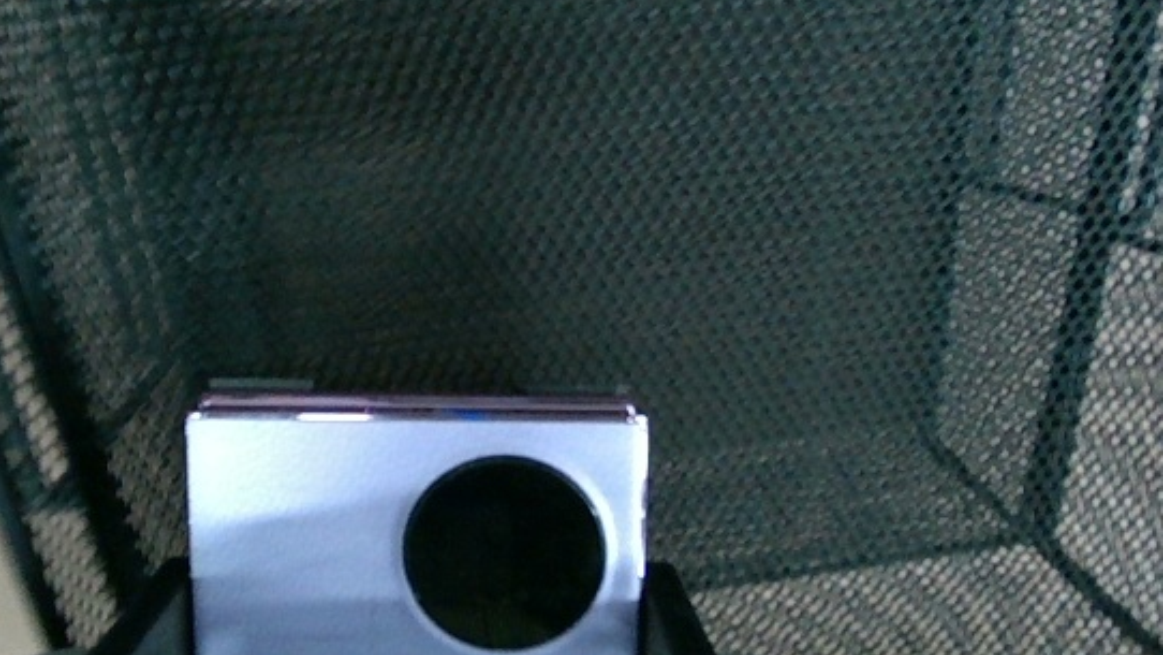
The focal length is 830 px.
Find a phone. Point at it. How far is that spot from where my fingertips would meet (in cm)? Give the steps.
Where the fingertips would meet: at (427, 589), depth ≈ 16.4 cm
Phone: at (417, 568), depth ≈ 13.0 cm
Ahead = object depth − fingertip depth = 13.0 − 16.4 = -3.4 cm
Right of the fingertips ≈ 0.1 cm
Down from the fingertips ≈ -1.6 cm
Total distance = √(ahead² + right² + down²) = √((-3.4)² + 0.1² + (-1.6)²) = 3.8 cm
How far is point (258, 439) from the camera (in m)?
0.128
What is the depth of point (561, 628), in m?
0.132
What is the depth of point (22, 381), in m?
0.138
